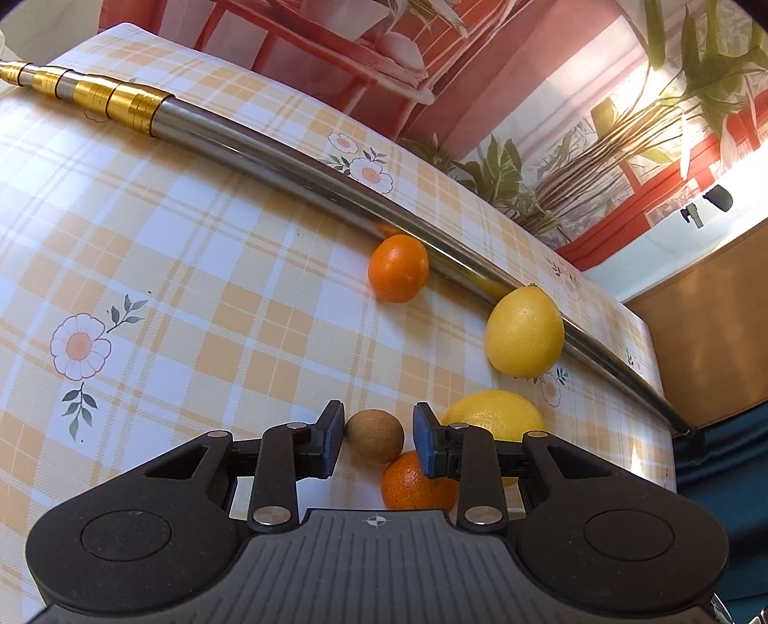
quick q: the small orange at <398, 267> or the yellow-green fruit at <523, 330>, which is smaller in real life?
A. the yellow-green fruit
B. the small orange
B.

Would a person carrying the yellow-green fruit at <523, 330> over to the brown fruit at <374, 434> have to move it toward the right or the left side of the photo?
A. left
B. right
A.

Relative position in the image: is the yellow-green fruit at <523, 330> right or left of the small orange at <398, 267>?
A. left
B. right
B.

